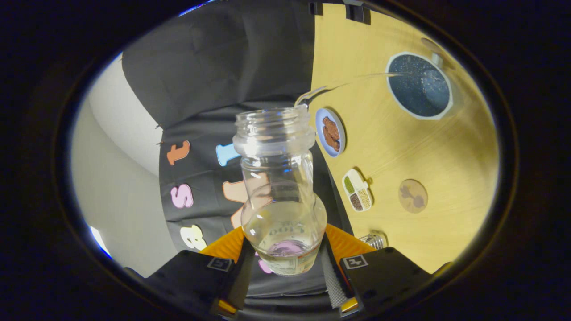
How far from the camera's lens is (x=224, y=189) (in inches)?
30.77

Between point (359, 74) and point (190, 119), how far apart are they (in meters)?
1.154

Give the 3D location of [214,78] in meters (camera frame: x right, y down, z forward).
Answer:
(-0.484, -0.642, 0.673)

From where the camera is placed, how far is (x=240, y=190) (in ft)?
2.548

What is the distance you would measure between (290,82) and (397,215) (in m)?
1.017

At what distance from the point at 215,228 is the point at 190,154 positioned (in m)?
0.606

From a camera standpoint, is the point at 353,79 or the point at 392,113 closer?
the point at 392,113

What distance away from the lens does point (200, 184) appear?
799 millimetres

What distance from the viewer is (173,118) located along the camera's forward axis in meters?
0.835

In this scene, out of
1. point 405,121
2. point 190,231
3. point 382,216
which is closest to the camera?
point 405,121

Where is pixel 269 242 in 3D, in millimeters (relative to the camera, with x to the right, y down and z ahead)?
(-15, 64, 92)

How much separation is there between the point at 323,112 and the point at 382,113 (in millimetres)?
266

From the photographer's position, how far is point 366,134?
33.9 cm

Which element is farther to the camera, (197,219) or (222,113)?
(222,113)

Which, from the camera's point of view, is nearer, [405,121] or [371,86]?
[405,121]

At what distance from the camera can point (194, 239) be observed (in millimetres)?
701

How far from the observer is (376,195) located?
35.7 centimetres

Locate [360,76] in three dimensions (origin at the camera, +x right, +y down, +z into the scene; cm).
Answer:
(16.8, -24.7, 25.9)

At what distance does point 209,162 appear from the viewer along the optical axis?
0.842 m

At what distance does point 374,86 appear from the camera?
0.235 metres

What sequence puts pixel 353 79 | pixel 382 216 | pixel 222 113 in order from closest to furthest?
pixel 353 79, pixel 382 216, pixel 222 113

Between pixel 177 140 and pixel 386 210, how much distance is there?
1.359 m

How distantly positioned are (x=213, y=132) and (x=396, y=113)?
102.1 cm
